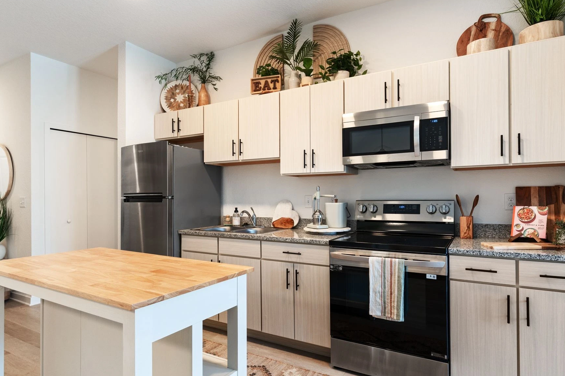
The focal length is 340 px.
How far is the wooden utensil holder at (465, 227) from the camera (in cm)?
241.6
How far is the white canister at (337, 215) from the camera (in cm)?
282.0
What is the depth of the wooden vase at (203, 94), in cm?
365.0
